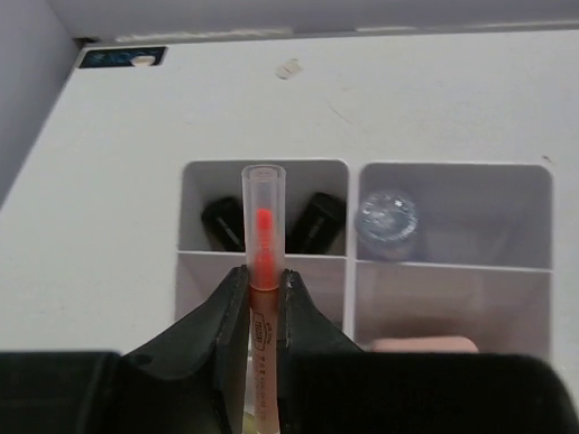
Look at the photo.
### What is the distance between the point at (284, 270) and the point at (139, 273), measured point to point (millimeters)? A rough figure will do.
about 265 millimetres

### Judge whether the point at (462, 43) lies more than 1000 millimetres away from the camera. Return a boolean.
false

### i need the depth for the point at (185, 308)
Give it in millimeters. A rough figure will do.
about 253 millimetres

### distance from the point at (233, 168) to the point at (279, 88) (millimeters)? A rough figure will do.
about 244 millimetres

